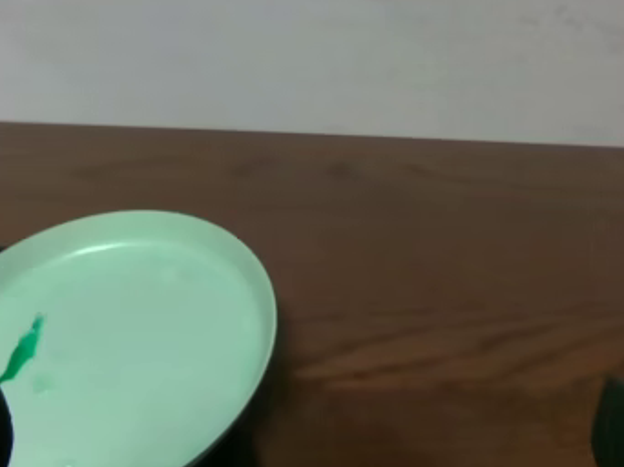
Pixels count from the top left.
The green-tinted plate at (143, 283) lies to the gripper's left.
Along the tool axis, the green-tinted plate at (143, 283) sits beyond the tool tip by 8.7 inches.
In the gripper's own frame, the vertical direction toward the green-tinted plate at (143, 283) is down.
